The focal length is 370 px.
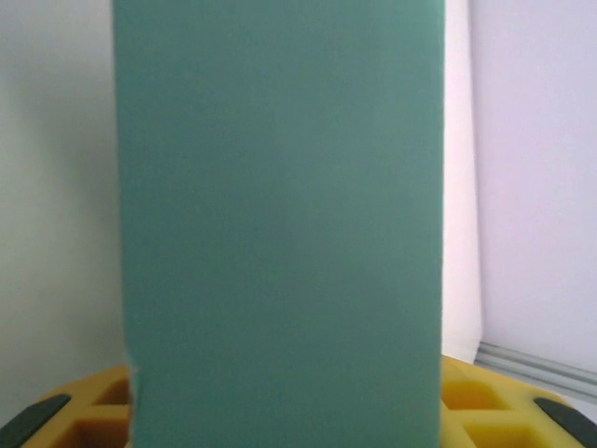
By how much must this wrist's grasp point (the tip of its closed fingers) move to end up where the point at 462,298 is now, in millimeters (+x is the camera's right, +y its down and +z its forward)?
(217, 65, 395)

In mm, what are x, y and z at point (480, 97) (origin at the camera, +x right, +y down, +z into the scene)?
(211, -148, 424)

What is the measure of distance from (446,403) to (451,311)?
1.379ft

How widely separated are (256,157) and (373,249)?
22 mm

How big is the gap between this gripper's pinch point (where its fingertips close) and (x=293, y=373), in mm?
44

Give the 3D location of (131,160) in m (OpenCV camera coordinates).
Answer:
(-0.023, -0.009, 0.050)

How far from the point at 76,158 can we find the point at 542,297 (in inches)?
24.55

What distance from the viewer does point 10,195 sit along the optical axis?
87 millimetres

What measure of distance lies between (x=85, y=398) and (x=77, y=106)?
0.240 ft

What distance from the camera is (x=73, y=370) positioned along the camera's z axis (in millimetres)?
102

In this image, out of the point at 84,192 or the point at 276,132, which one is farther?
the point at 84,192

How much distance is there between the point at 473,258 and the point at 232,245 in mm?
538

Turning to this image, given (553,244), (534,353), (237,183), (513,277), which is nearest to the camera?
(237,183)

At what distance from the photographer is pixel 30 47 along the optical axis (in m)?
0.09

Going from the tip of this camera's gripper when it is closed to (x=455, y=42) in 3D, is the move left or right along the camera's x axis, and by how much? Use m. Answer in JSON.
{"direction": "right", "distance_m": 0.150}

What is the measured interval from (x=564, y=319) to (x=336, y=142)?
644mm

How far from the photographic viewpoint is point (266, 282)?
2.06 inches

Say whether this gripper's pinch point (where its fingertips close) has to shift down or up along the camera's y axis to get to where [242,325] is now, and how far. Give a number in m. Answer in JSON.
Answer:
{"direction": "up", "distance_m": 0.021}

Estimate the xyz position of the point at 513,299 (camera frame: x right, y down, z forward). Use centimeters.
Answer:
(33.6, 12.0, 57.0)

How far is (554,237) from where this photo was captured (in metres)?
0.47

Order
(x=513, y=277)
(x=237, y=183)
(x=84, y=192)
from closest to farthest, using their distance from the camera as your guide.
(x=237, y=183)
(x=84, y=192)
(x=513, y=277)

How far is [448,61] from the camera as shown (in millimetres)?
338

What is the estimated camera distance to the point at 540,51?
36.7 cm

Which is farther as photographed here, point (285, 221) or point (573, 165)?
point (573, 165)

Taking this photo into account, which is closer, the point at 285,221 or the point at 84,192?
the point at 285,221

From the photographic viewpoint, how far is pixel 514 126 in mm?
422

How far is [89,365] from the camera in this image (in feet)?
0.35
